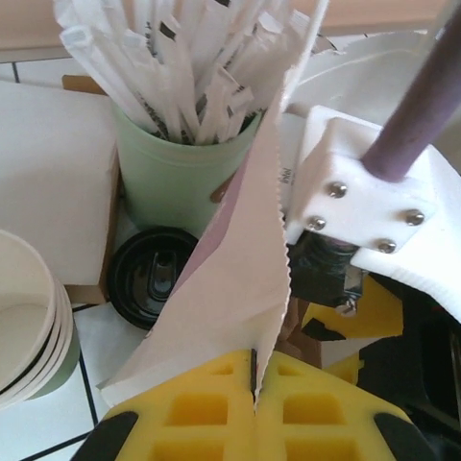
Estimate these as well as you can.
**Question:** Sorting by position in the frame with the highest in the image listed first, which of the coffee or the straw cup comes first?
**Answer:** The straw cup.

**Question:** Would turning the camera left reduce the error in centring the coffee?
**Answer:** Yes.

